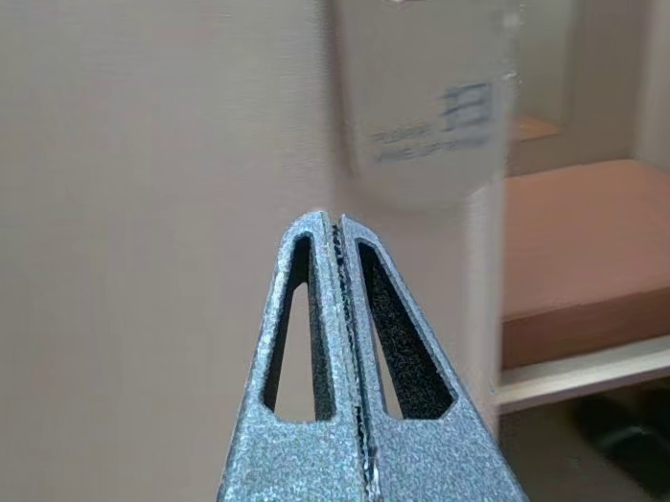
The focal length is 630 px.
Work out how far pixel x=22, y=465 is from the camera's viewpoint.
About 18 inches.
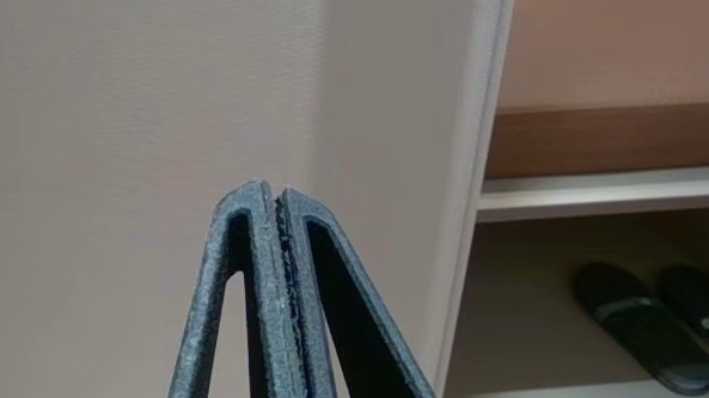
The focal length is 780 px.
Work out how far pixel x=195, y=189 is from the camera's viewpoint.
About 22 inches.
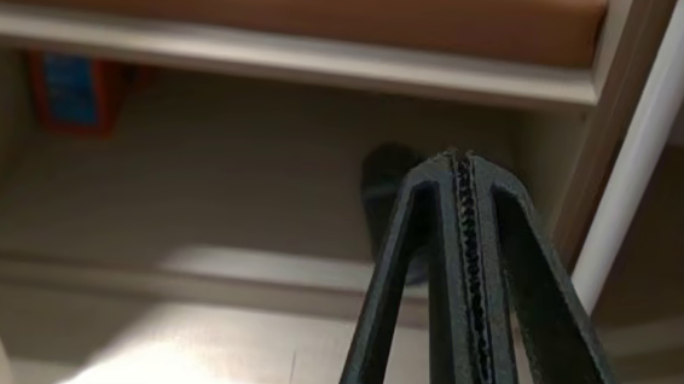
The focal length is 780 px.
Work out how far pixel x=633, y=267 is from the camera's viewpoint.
About 46 inches.
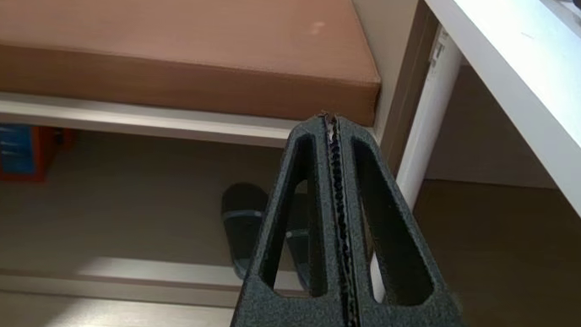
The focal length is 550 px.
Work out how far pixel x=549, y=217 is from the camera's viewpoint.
About 55 inches.
